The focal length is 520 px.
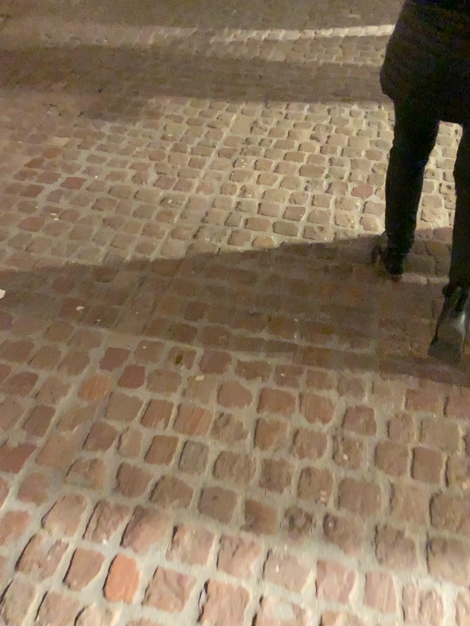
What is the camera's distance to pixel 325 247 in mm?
2025

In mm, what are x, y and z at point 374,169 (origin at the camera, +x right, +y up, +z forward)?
(665, 652, 2457)

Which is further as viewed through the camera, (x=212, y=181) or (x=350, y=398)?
(x=212, y=181)

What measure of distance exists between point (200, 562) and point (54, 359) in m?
0.77

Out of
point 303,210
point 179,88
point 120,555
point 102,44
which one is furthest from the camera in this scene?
point 102,44

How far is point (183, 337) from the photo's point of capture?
1.68 metres

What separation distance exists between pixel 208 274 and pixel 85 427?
727 mm

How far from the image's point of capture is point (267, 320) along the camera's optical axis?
5.68ft

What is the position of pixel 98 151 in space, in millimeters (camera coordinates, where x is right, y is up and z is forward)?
(-671, 765, 2564)

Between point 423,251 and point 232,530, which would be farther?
point 423,251

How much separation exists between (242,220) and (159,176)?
0.52 m

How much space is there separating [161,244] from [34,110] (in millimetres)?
1466

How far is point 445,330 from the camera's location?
1.71 metres

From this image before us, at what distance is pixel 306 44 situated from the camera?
3602mm

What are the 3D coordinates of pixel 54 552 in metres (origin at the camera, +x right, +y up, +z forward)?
(-0.42, -0.57, 1.20)

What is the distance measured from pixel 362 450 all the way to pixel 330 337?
41 centimetres

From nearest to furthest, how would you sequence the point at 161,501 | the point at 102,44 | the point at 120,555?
the point at 120,555, the point at 161,501, the point at 102,44

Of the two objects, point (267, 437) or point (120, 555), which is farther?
point (267, 437)

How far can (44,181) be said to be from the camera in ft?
7.76

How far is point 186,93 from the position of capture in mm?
3082

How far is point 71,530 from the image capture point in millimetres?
1244

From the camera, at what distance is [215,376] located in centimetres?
157

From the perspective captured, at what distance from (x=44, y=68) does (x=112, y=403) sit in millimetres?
2706
